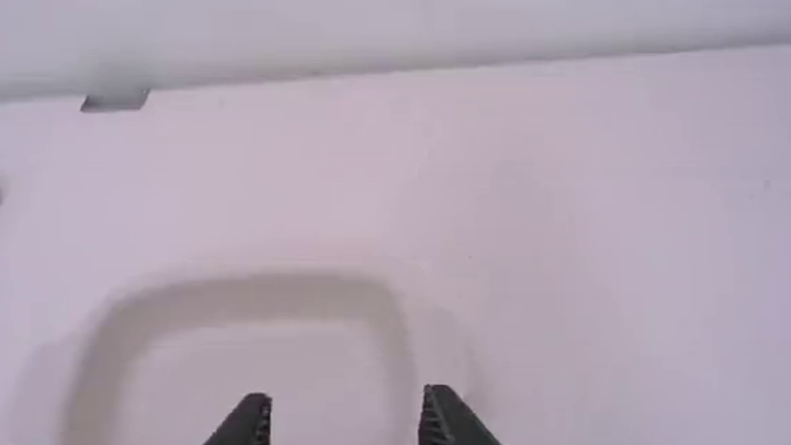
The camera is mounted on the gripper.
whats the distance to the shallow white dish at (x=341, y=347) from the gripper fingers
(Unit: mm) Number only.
243

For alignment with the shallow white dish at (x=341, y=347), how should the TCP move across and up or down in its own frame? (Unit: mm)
left 4; down 144

